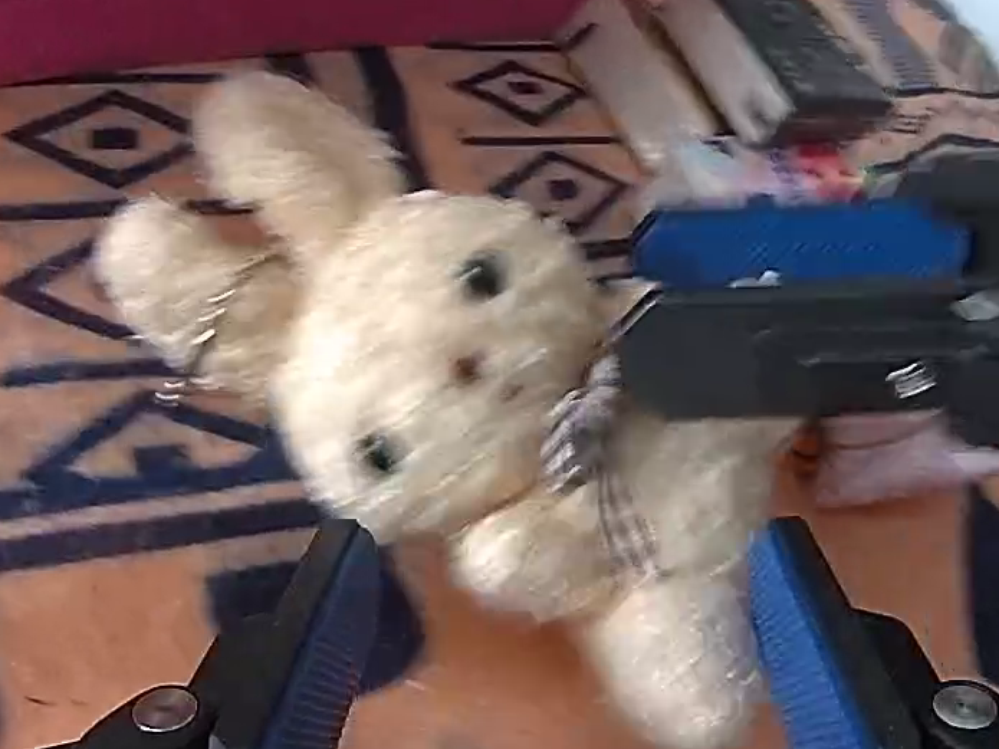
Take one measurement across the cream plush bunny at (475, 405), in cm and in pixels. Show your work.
Physical size ≈ 4.7 cm
Edges: (381, 538), (581, 258)
Size in the image = sqrt((581 - 381)^2 + (538 - 258)^2) = 344 px
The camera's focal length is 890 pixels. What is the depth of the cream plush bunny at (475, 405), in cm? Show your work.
Depth = focal length * physical size / size in the image = 890 * 4.7 / 344 = 12.2 cm
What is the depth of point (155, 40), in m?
0.16
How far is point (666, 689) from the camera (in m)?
0.12
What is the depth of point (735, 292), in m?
0.12
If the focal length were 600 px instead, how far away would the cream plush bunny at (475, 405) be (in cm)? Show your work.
Depth = focal length * physical size / size in the image = 600 * 4.7 / 344 = 8.2 cm
